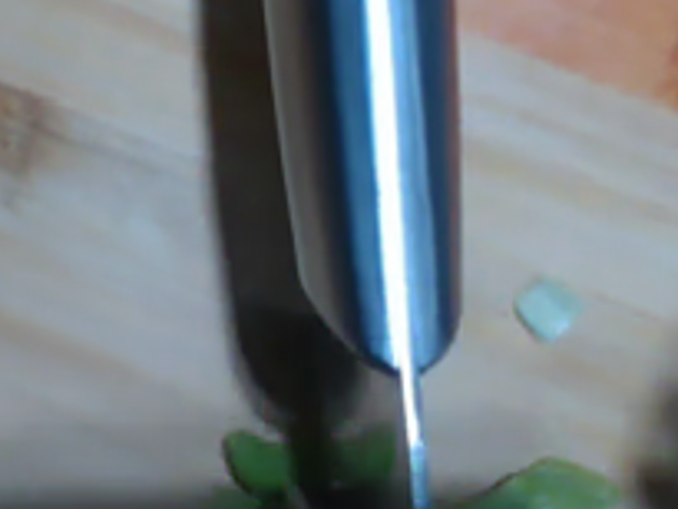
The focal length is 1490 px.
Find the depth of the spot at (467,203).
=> The camera sees the spot at (467,203) at a depth of 25.2 centimeters.
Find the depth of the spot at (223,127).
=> The camera sees the spot at (223,127) at a depth of 24.8 centimeters.
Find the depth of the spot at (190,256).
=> The camera sees the spot at (190,256) at a depth of 24.7 centimeters.
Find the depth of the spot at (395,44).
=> The camera sees the spot at (395,44) at a depth of 17.8 centimeters.
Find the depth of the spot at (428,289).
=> The camera sees the spot at (428,289) at a depth of 18.2 centimeters.
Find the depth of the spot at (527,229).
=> The camera sees the spot at (527,229) at a depth of 25.3 centimeters.
